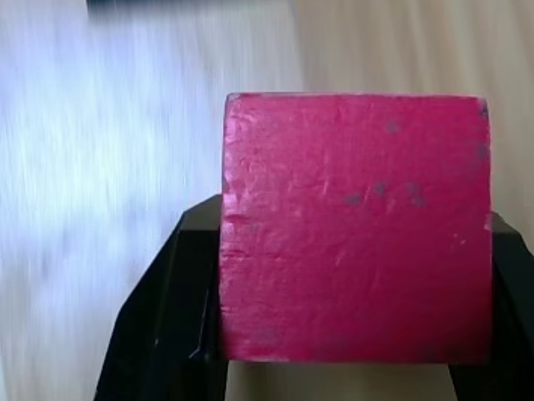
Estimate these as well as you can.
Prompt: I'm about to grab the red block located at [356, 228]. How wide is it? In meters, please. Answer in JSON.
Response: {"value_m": 0.040}

